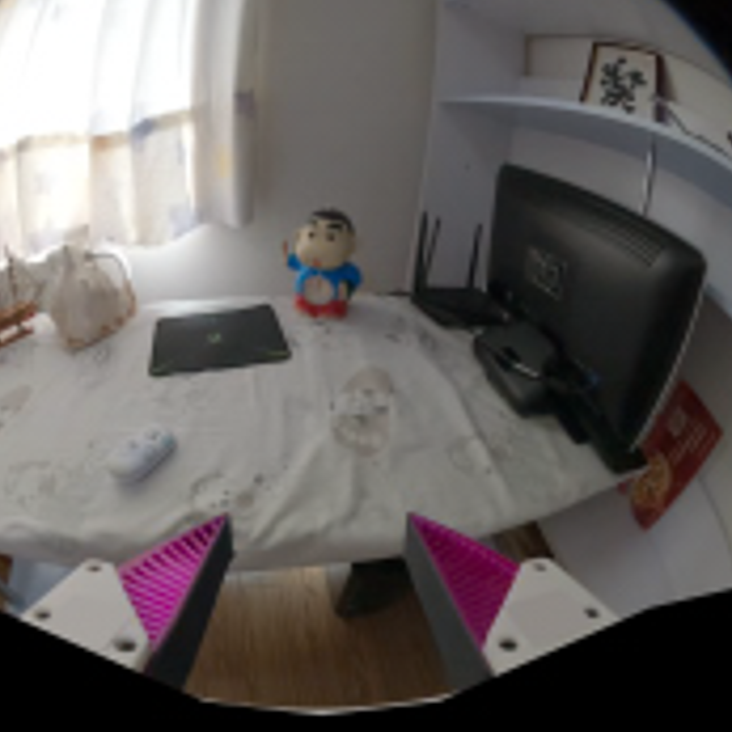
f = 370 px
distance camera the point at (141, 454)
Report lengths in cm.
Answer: 38.7
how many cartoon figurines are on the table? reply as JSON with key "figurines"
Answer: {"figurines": 1}
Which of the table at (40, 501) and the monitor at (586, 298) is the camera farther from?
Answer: monitor
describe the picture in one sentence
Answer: A gripper with pink ribbed fingers faces a table with a white cloth, holding a cartoon figurine, a flat black item, a router and a black monitor, next to a curtained window.
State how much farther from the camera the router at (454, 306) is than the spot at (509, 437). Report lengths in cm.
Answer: 29.4
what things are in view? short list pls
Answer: Table with a white cloth, cartoon figurine, router, black monitor, flat black item, small white rounded object, model ship, pale bag-like item, curtain, framed picture on a shelf and a red poster or packet.
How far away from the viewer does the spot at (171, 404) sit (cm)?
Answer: 50.1
